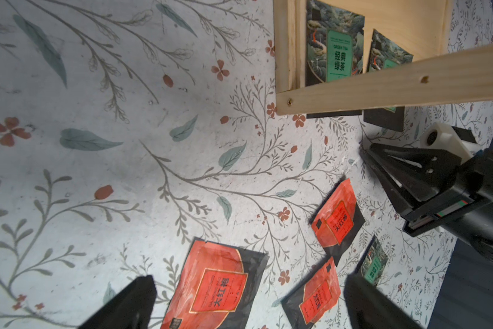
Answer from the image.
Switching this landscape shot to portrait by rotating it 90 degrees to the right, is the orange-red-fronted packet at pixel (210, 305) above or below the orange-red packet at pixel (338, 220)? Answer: above
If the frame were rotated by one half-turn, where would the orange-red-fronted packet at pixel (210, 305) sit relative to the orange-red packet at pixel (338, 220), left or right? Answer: right
